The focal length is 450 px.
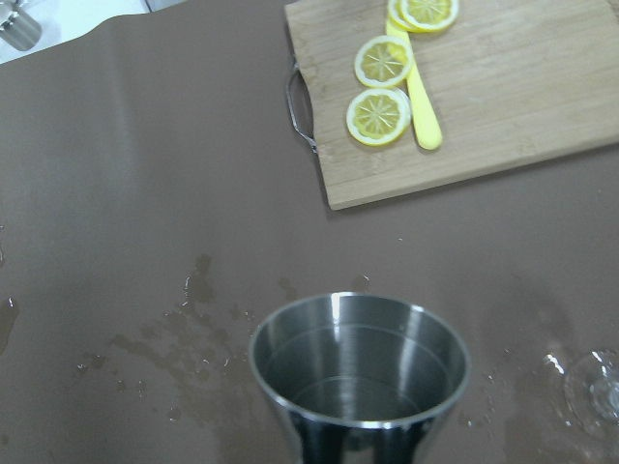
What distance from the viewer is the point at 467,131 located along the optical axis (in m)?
0.418

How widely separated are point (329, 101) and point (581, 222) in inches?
10.19

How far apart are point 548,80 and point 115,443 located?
532 mm

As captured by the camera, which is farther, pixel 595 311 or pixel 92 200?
pixel 92 200

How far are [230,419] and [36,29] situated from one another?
2.255ft

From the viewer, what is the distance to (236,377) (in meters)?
0.422

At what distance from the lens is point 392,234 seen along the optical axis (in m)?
0.426

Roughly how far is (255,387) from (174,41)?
1.334 ft

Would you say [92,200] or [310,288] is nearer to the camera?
[310,288]

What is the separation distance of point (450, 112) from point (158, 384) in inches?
15.05

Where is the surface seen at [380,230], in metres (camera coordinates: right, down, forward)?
(0.067, -0.004, 0.429)

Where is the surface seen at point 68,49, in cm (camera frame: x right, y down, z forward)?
(-30.6, -23.4, 56.7)

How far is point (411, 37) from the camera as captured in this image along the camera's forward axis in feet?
1.490

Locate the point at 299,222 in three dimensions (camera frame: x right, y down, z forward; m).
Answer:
(-0.011, -0.012, 0.447)

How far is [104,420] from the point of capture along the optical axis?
0.436 meters

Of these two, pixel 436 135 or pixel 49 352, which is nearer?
pixel 436 135

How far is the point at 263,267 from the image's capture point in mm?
443

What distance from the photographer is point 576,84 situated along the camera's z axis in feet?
1.343

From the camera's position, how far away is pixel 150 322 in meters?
0.453

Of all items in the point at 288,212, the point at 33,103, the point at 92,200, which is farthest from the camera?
the point at 33,103

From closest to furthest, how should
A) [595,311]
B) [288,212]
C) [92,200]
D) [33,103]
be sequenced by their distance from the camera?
[595,311], [288,212], [92,200], [33,103]

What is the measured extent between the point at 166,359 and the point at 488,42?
441mm

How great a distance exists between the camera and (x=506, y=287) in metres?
0.394
